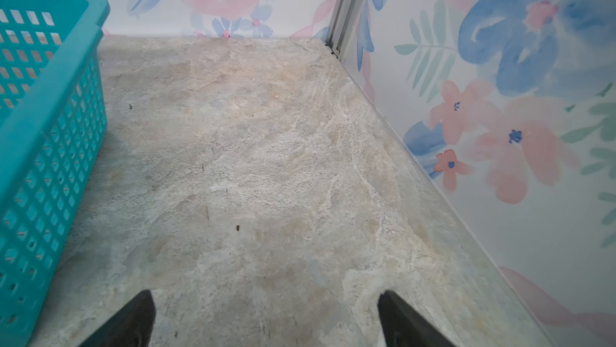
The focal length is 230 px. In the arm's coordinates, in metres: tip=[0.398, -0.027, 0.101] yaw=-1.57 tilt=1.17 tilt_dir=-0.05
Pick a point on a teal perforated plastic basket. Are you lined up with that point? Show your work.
Teal perforated plastic basket: at (32, 119)
Going straight down, the gripper lands at: (263, 335)
Offset right in the picture ≈ -0.132 m
Offset up in the picture ≈ 0.074 m
Picture right, in the arm's axes = (cos(yaw), sin(yaw)) = (cos(-1.57), sin(-1.57)) = (0.001, -1.000)
Picture up, in the arm's axes = (-sin(yaw), cos(yaw)) = (1.000, 0.001)
Move = offset right × picture right + offset up × picture up = -0.132 × (0.001, -1.000) + 0.074 × (1.000, 0.001) = (0.074, 0.132) m
Goal = tip + move = (0.398, -0.027) + (0.074, 0.132) = (0.472, 0.105) m
Distance to move = √(0.074² + 0.132²) = 0.151 m
Lined up (within 0.02 m)? 0.151 ≥ 0.02, so no
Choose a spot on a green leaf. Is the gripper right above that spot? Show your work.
Green leaf: at (434, 65)
Going straight down, the gripper lands at: (263, 335)
Offset right in the picture ≈ 0.202 m
Offset up in the picture ≈ 0.265 m
Picture right, in the arm's axes = (cos(yaw), sin(yaw)) = (cos(-1.57), sin(-1.57)) = (0.001, -1.000)
Picture up, in the arm's axes = (-sin(yaw), cos(yaw)) = (1.000, 0.001)
Move = offset right × picture right + offset up × picture up = 0.202 × (0.001, -1.000) + 0.265 × (1.000, 0.001) = (0.265, -0.202) m
Goal = tip + move = (0.398, -0.027) + (0.265, -0.202) = (0.663, -0.229) m
Distance to move = √(0.265² + (-0.202)²) = 0.333 m
Lined up (within 0.02 m)? 0.333 ≥ 0.02, so no
